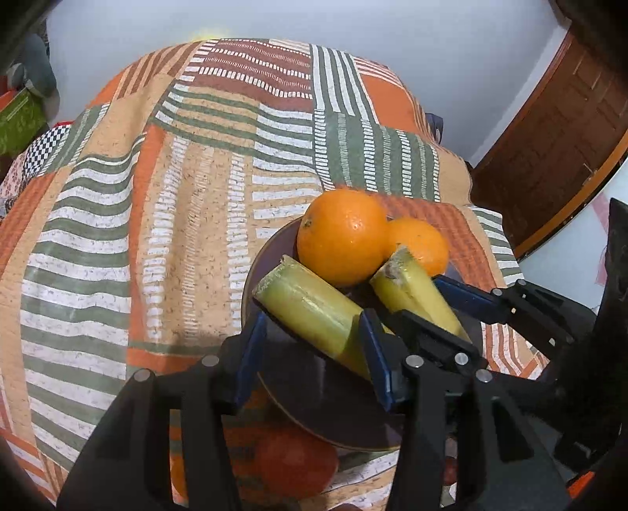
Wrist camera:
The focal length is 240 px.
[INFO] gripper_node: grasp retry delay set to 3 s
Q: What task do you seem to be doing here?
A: You seem to be handling the food on a plate, either picking it up or putting it down.
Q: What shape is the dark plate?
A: Round
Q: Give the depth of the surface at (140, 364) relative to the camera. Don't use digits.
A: One hundred fourteen millimetres
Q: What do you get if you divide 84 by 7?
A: 84 divided by 7 is 12.
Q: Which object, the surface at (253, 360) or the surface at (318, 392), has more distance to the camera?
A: The surface at (318, 392)
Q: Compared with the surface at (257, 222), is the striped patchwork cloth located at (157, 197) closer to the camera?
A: Yes
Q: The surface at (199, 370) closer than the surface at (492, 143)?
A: Yes
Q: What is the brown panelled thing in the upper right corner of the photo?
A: It is a door.
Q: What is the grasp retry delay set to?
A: The grasp retry delay is set to 3 seconds.
